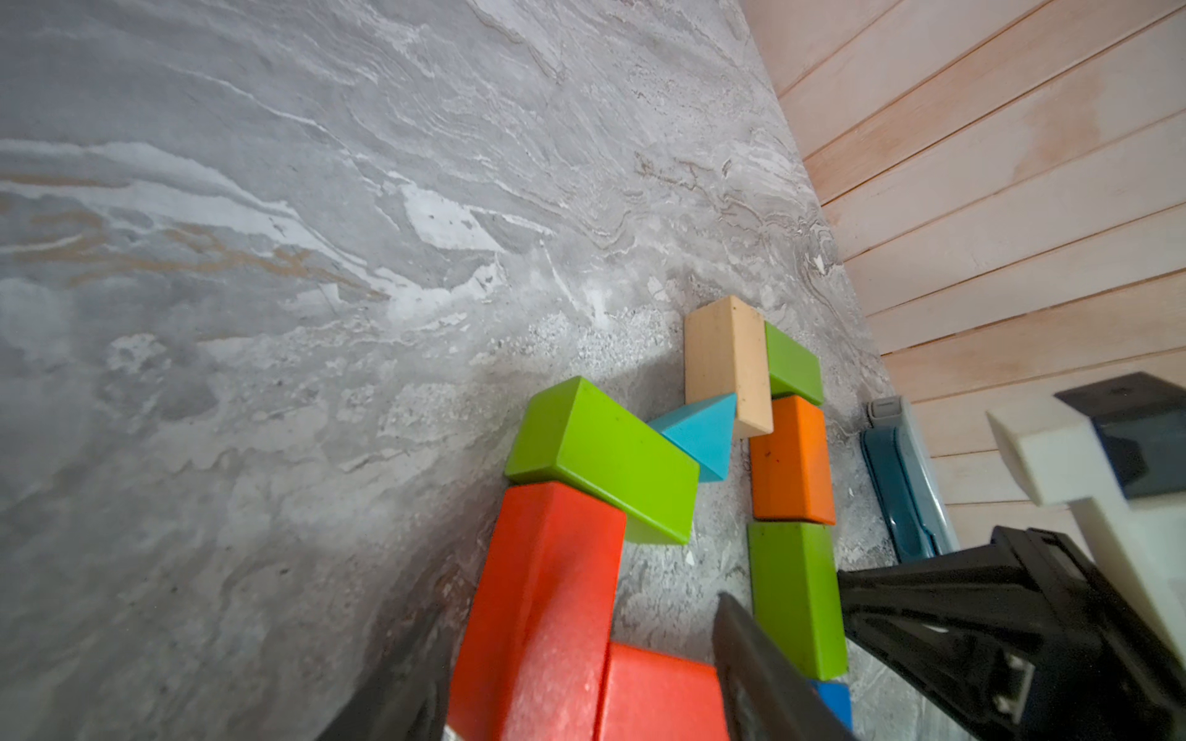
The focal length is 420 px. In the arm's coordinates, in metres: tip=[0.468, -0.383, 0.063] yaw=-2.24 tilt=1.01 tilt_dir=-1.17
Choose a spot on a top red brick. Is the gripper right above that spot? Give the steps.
Top red brick: at (545, 610)
Where the gripper would land: (561, 609)
Error right in the image ≈ -0.004 m
Error up in the image ≈ 0.000 m
Image right, in the arm's axes = (cos(yaw), sin(yaw)) = (cos(-2.24), sin(-2.24)) = (-0.620, -0.784)
Image up, in the arm's axes = (-sin(yaw), cos(yaw)) = (0.784, -0.620)
Move = error right · image right + error up · image up = -0.004 · (-0.620, -0.784) + 0.000 · (0.784, -0.620) = (0.002, 0.003) m
Goal = tip + move = (0.468, -0.383) + (0.002, 0.003) = (0.470, -0.380) m
Distance to move = √(0.002² + 0.003²) = 0.004 m
Lined up (within 0.02 m)? 0.004 < 0.02, so yes
